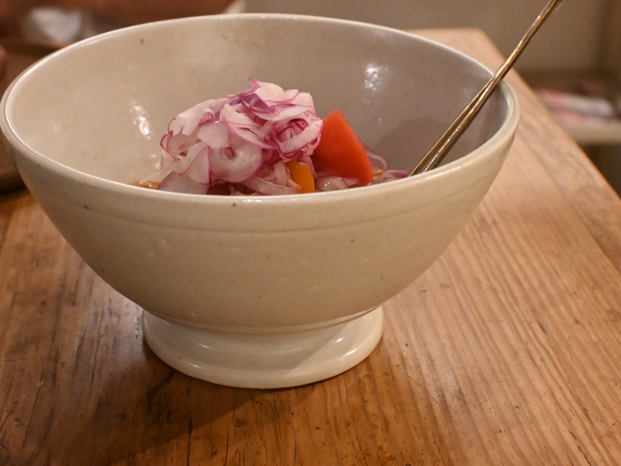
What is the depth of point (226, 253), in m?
0.461
